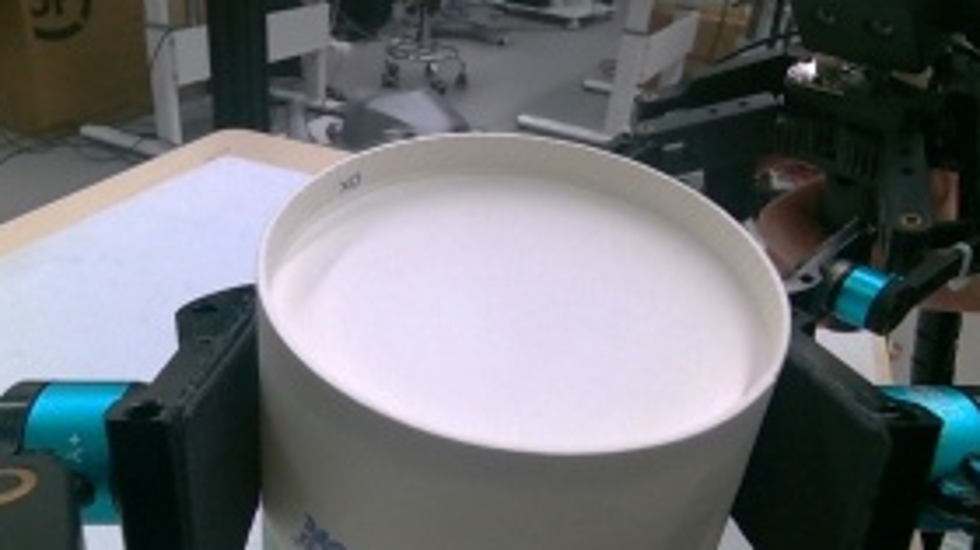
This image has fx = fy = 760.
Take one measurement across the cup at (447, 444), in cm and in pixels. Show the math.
Physical size ≈ 5.3 cm
Edge pixels: (264, 441), (751, 449)
Size in the image = sqrt((751 - 264)^2 + (449 - 441)^2) = 487 px
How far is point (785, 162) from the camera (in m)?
0.276
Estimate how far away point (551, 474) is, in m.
0.071
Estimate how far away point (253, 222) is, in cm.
53.8
